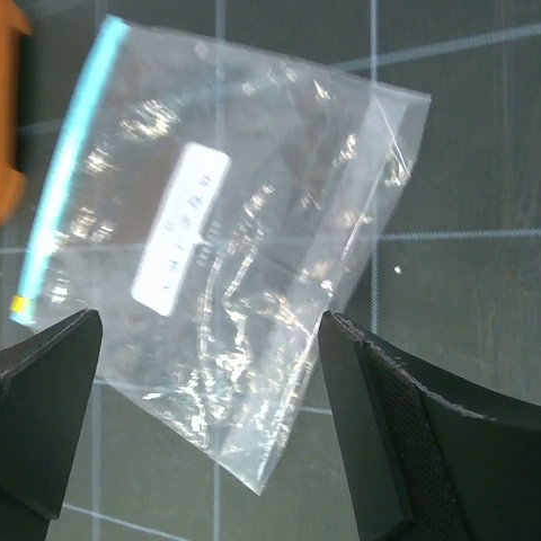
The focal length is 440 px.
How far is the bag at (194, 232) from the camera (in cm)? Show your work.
Physical span ≈ 26.7 cm
Edges: (121, 392), (276, 55)
Span in pixels = √((276 - 121)² + (392 - 55)²) = 371 px
Distance from the camera = focal length · physical span / span in pixels = 440 · 26.7 / 371 = 31.7 cm
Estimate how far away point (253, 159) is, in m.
0.297
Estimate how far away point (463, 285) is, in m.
0.243
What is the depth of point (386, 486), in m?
0.089
